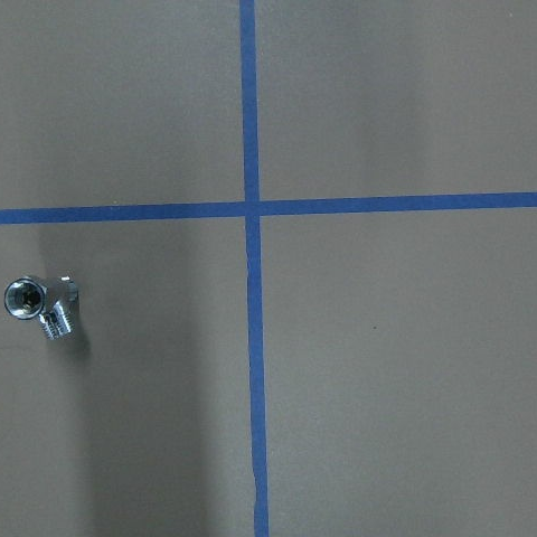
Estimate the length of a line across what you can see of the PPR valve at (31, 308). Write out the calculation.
Physical span: about 3.9 cm
Edges: (6, 308), (69, 308)
Span in pixels = 69 - 6 = 63 px
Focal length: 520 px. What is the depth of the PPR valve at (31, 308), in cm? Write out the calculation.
Depth = focal length * physical span / span in pixels = 520 * 3.9 / 63 = 32.2 cm
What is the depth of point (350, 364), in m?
0.356
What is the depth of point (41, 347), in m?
0.356
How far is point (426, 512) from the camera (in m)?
0.360
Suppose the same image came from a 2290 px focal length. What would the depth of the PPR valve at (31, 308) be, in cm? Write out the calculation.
Depth = focal length * physical span / span in pixels = 2290 * 3.9 / 63 = 141.8 cm
